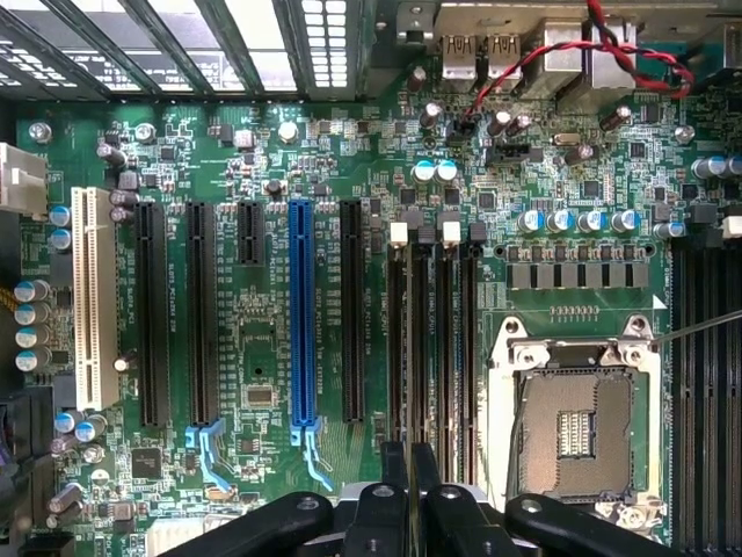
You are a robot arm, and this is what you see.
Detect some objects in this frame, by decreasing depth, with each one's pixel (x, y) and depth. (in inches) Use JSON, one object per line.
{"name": "black expansion slot", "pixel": [706, 505], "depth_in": 7.7}
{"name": "green computer motherboard", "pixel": [570, 250], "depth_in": 7.7}
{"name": "black memory slot", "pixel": [706, 298], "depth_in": 7.6}
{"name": "black memory slot", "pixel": [683, 381], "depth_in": 7.6}
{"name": "black memory slot", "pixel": [419, 366], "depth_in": 7.5}
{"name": "black memory slot", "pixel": [445, 340], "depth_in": 7.5}
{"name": "black expansion slot", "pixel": [395, 263], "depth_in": 7.5}
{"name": "black memory slot", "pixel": [468, 263], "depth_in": 7.5}
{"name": "black expansion slot", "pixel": [351, 251], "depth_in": 7.3}
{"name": "black expansion slot", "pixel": [151, 286], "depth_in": 7.2}
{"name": "black expansion slot", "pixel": [251, 222], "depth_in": 7.2}
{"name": "blue expansion slot", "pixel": [305, 426], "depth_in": 7.2}
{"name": "black expansion slot", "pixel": [199, 216], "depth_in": 7.1}
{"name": "white expansion slot", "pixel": [93, 230], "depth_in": 6.8}

